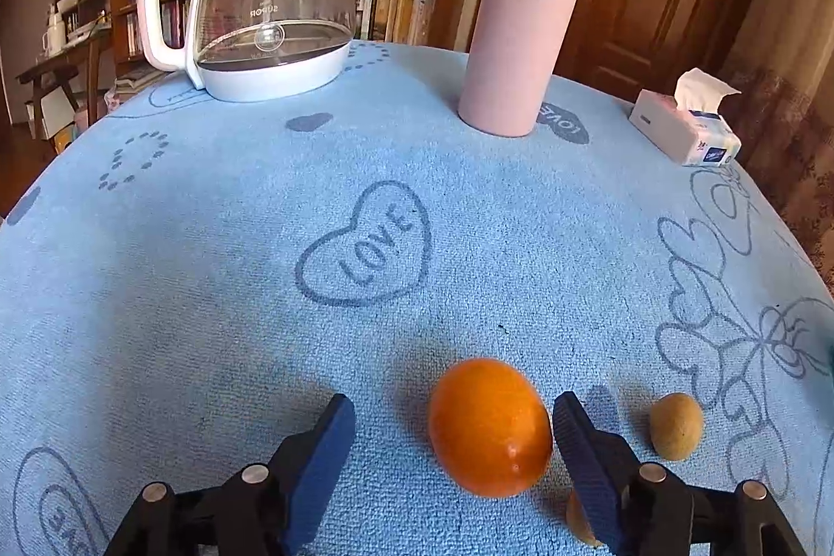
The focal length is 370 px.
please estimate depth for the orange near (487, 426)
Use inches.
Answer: 3.7 in or so.
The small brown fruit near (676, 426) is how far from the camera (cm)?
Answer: 12.0 cm or so.
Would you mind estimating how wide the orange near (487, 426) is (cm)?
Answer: Around 3.4 cm across.
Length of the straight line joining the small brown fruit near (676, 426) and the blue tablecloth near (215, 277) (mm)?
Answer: Best guess: 199 mm.
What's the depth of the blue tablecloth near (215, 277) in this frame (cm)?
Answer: I'd estimate 13.8 cm.
